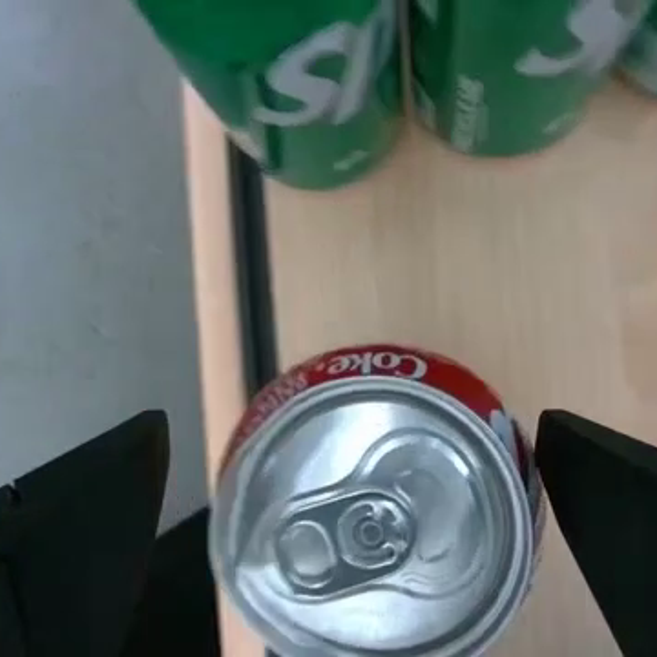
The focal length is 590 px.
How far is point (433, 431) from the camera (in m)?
0.09
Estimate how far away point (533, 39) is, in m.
0.13
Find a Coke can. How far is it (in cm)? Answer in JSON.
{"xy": [376, 522], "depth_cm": 9.0}
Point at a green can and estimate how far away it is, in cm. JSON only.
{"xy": [510, 55], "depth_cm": 13.7}
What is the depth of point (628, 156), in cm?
20.5
